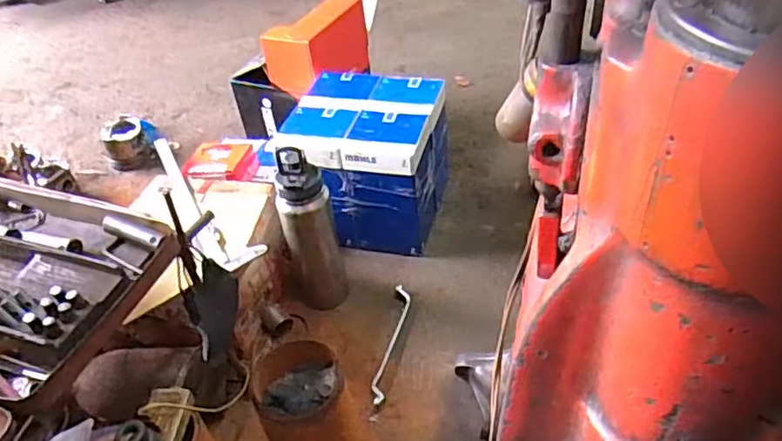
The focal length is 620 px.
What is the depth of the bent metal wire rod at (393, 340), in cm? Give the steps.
Edges: (404, 289), (375, 408)
True size ≈ 18.6 cm
Apparent size = √((404 − 375)² + (408 − 289)²) = 122 px
Distance from the camera = focal length × true size / apparent size = 620 × 18.6 / 122 = 94.5 cm
